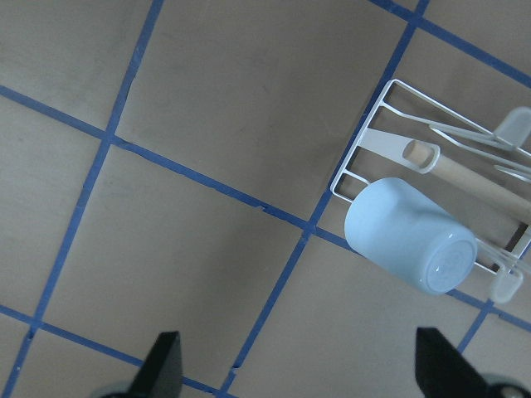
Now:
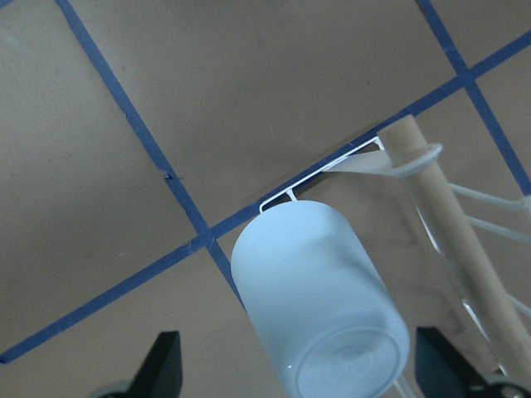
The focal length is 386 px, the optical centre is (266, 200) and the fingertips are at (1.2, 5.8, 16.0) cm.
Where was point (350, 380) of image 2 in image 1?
[454, 270]
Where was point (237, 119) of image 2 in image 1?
[283, 146]
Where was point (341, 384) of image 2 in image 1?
[450, 274]
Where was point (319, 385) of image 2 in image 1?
[440, 280]
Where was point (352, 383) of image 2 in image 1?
[455, 271]
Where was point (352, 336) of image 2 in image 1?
[446, 250]
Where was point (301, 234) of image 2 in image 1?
[384, 210]
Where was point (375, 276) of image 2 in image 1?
[439, 211]
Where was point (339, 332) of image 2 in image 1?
[438, 252]
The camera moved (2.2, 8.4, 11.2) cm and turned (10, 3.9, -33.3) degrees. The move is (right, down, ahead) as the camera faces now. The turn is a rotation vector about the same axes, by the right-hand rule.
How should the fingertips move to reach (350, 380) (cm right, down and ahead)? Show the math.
Same point in image 1: (454, 270)
Lens distortion: small
Without the rotation = (454, 270) rotated by (-10, -3.9, 33.3) degrees = (345, 427)
Disparity in y = 427 − 380 = 47 px
Pixels from centre = 427 − 200 = 227 px
Depth = (focal length × move down − pixels from centre × move ahead) / disparity = (386 × 8.4 − 227 × 11.2) / 47 = (3242.4 − 2542.4) / 47 = 700 / 47 = 14.9 cm
Right of the camera = (x − centre x) × depth / focal length = (350 − 266) × 14.9 / 386 = 3.2 cm
Down from the camera = (y − centre y) × depth / focal length = (380 − 200) × 14.9 / 386 = 6.9 cm
Offset = (right, down, depth) − fingertips = (3.2, 6.9, 14.9) − (1.2, 5.8, 16.0) = (2.0, 1.1, -1.1) cm
Between the fingers? maybe
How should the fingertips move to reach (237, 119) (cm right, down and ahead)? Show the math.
Same point in image 1: (283, 146)
Lens distortion: small
Without the rotation = (283, 146) rotated by (-10, -3.9, 33.3) degrees = (266, 221)
Disparity in y = 221 − 119 = 102 px
Pixels from centre = 221 − 200 = 21 px
Depth = (focal length × move down − pixels from centre × move ahead) / disparity = (386 × 8.4 − 21 × 11.2) / 102 = (3242.4 − 235.2) / 102 = 3007.2 / 102 = 29.5 cm
Right of the camera = (x − centre x) × depth / focal length = (237 − 266) × 29.5 / 386 = -2.2 cm
Down from the camera = (y − centre y) × depth / focal length = (119 − 200) × 29.5 / 386 = -6.2 cm
Offset = (right, down, depth) − fingertips = (-2.2, -6.2, 29.5) − (1.2, 5.8, 16.0) = (-3.4, -12.0, 13.5) cm
Between the fingers? no
